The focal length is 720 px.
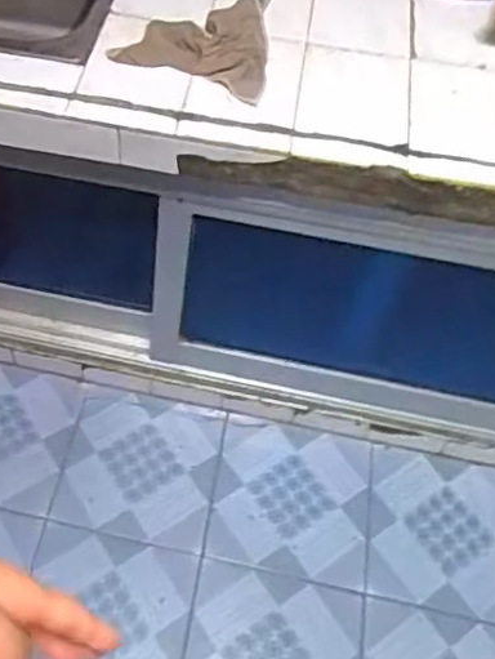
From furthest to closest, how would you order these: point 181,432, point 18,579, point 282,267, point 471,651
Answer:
point 181,432 → point 471,651 → point 282,267 → point 18,579

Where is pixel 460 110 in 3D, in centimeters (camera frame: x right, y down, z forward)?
(27.9, -29.1, 97.0)

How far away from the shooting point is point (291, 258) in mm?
1123

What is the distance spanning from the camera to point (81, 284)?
52.86 inches

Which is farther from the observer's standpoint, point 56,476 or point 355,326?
point 56,476

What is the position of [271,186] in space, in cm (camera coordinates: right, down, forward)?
(3.1, -19.3, 96.3)

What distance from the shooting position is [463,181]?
0.918 m

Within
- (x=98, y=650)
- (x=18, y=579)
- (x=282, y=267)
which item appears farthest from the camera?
(x=282, y=267)

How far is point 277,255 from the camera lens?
1124mm

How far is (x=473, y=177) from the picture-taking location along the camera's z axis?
91.7 cm

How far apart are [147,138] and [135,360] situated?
0.602 meters

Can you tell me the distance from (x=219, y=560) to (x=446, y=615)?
40.3 cm

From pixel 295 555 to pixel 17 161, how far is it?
859mm

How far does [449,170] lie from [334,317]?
0.377 metres

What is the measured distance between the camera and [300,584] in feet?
4.402

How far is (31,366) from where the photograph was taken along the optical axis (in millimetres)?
1478

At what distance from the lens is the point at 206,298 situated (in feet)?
4.106

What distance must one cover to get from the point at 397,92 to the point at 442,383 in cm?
56.6

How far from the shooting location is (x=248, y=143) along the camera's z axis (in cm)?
92.0

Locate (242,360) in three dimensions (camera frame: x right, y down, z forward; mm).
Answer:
(-11, 56, 1372)

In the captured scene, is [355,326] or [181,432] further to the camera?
[181,432]

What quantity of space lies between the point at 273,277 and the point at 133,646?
2.189 ft

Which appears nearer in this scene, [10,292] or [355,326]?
[355,326]
